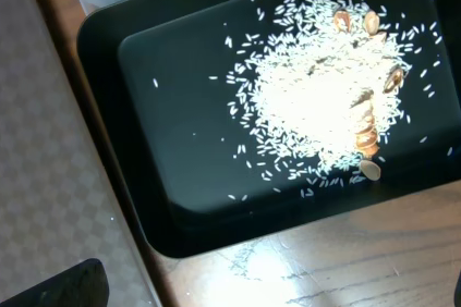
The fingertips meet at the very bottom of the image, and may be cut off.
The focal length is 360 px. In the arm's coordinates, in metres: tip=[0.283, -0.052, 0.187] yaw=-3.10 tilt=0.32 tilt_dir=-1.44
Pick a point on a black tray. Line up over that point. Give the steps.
Black tray: pixel (150, 38)
Spot straight below the gripper: (285, 179)
Gap right in the picture: about -0.108 m
Gap up in the picture: about 0.113 m
Picture right, in the arm's axes = (cos(yaw), sin(yaw)) = (cos(-3.10), sin(-3.10)) = (-0.999, -0.042)
Picture up, in the arm's axes = (-sin(yaw), cos(yaw)) = (0.042, -0.999)
Move = gap right * picture right + gap up * picture up = -0.108 * (-0.999, -0.042) + 0.113 * (0.042, -0.999) = (0.113, -0.108) m
Target = tip + move = (0.283, -0.052) + (0.113, -0.108) = (0.396, -0.160) m
Distance to move = sqrt(0.113^2 + (-0.108)^2) = 0.156 m
Lined up before moving (within 0.02 m)? 0.156 >= 0.02, so no
